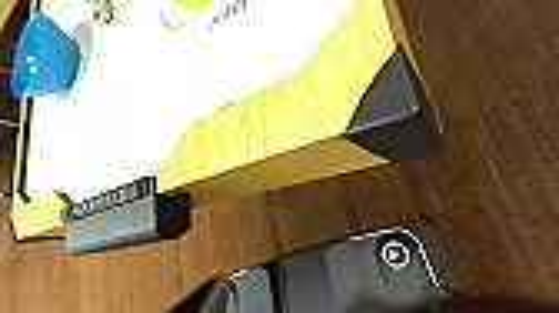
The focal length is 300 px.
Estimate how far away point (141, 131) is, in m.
0.382
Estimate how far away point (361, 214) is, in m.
0.969
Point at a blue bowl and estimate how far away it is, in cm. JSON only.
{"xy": [48, 51], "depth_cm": 49.7}
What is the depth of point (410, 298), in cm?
53.4
